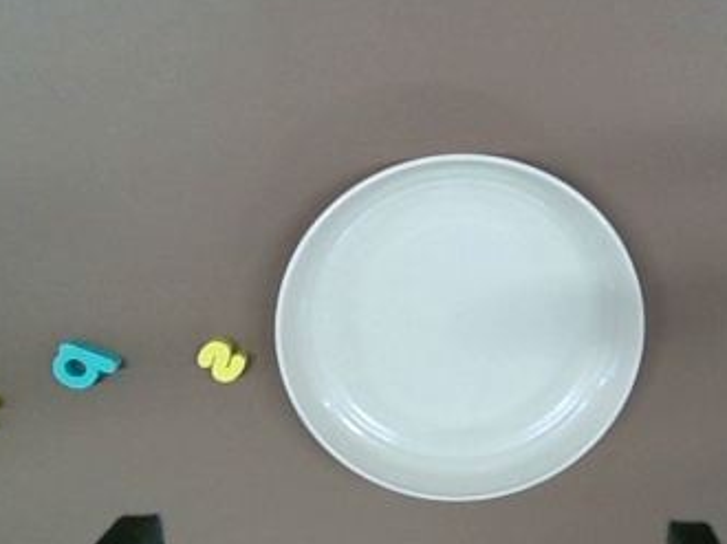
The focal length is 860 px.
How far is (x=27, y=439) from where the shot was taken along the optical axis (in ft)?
1.708

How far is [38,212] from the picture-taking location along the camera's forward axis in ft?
1.580

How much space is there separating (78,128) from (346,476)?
0.245 metres

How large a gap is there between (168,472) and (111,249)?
13.6 cm

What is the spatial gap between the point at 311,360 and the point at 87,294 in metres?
0.129

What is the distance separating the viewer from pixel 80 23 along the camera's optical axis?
45.1 centimetres

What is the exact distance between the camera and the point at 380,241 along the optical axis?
0.468 m

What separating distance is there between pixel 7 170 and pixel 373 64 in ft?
0.663

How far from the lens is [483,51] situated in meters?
0.438

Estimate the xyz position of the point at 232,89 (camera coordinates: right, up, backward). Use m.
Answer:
(-0.067, 0.096, -0.455)

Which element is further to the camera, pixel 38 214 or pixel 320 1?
pixel 38 214

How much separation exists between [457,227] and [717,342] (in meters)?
0.165

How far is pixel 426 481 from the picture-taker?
0.492m

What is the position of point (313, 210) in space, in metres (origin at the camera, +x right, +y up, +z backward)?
(-0.026, 0.034, -0.470)

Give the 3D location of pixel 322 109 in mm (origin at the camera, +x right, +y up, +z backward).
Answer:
(-21, 86, -454)

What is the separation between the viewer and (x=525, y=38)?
1.427ft

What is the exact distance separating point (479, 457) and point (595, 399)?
76mm

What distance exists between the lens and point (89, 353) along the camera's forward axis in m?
0.495

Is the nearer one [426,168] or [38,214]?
[426,168]

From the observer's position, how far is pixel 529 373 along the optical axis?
48.3 centimetres

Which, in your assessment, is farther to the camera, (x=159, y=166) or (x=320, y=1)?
(x=159, y=166)
